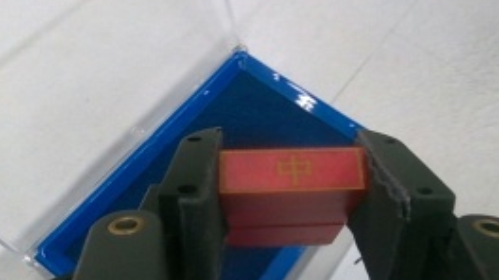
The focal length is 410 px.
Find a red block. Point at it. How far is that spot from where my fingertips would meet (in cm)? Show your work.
Where the fingertips would meet: pixel (277, 184), depth ≈ 10.8 cm
Red block: pixel (290, 188), depth ≈ 7.9 cm
Forward = object depth - fingertip depth = 7.9 - 10.8 = -2.9 cm
Right of the fingertips ≈ 0.1 cm
Down from the fingertips ≈ 0.2 cm
Total distance = sqrt(forward^2 + right^2 + down^2) = sqrt((-2.9)^2 + 0.1^2 + 0.2^2) = 2.9 cm
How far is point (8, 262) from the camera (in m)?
0.167
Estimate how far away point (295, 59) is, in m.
0.223
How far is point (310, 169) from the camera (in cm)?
8.1
